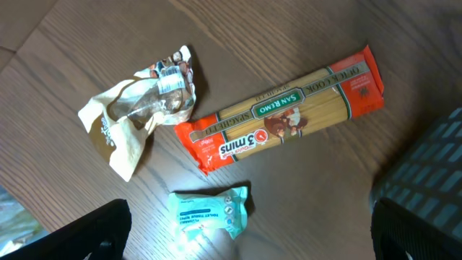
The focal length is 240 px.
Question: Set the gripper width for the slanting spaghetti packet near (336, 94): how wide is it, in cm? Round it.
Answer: I'd say 8 cm.

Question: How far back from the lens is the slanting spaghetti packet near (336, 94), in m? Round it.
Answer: 0.34 m or so.

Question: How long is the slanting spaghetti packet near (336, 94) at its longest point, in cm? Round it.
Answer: Looks like 30 cm.

